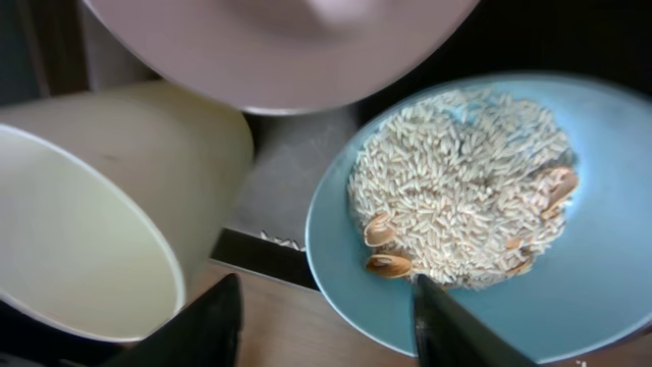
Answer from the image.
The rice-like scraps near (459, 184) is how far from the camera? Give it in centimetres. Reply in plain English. Around 14.9cm.
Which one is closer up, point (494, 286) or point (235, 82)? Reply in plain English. Point (235, 82) is closer to the camera.
